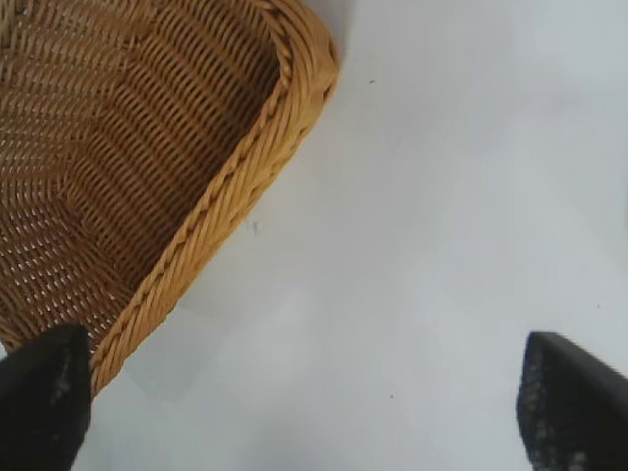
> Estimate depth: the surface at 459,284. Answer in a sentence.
Along the camera's viewing axis, the surface at 459,284 is 31.9 cm out.
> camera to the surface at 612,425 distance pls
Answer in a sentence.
From the lens, the surface at 612,425 is about 9.3 cm away.
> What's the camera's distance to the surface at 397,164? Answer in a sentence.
The camera depth at the surface at 397,164 is 32.6 cm.
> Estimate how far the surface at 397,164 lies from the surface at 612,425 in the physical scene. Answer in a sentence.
The real-world distance between the surface at 612,425 and the surface at 397,164 is approximately 24.2 cm.
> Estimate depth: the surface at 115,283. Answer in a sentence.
The distance between the lens and the surface at 115,283 is 43.6 cm.
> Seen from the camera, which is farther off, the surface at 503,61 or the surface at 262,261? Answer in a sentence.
Out of the surface at 503,61 and the surface at 262,261, the one further from the camera is the surface at 262,261.
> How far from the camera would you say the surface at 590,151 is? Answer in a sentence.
The surface at 590,151 lies at roughly 28.1 cm from the camera.
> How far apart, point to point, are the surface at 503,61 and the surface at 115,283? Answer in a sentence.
A straight line from the surface at 503,61 to the surface at 115,283 would be 29.1 cm long.
